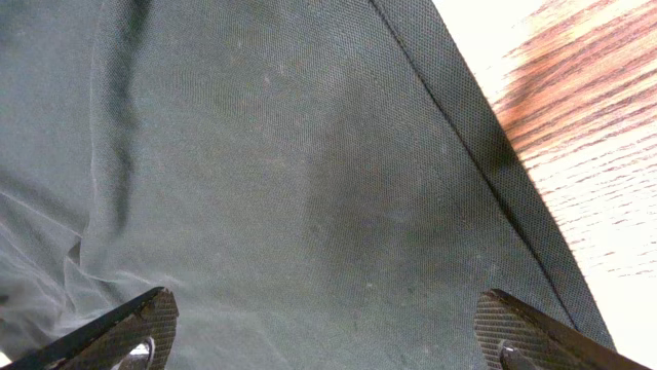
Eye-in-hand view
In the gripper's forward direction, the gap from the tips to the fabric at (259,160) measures 3.3 inches.
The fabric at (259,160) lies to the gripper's left.
